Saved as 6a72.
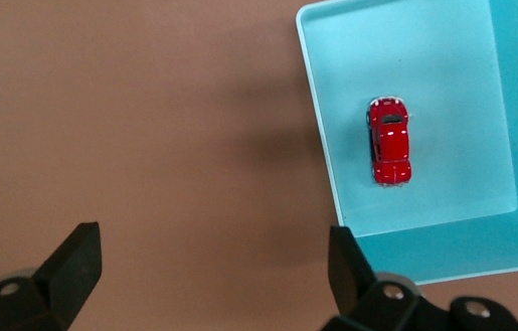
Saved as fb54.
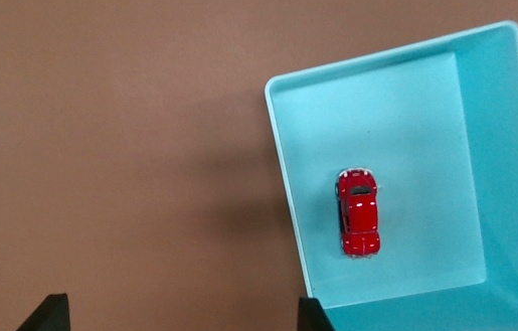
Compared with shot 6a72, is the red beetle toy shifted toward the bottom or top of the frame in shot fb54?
bottom
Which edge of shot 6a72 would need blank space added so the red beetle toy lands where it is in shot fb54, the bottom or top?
top
